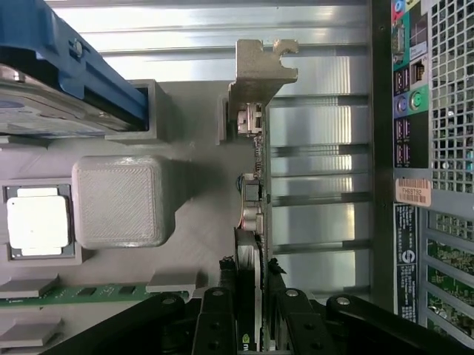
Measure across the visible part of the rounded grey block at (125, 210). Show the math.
Real size ≈ 2.8 cm
Edge pixels: (124, 156), (127, 247)
Size in pixels = √((127 − 124)² + (247 − 156)²) = 91 px
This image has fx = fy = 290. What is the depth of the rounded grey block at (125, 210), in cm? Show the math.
Depth = focal length × real size ÷ size in pixels = 290 × 2.8 ÷ 91 = 8.9 cm
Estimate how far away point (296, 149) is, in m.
0.238
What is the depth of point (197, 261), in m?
0.233
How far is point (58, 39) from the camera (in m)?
0.087
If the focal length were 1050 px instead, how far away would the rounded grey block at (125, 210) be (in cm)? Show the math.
Depth = focal length × real size ÷ size in pixels = 1050 × 2.8 ÷ 91 = 32.3 cm
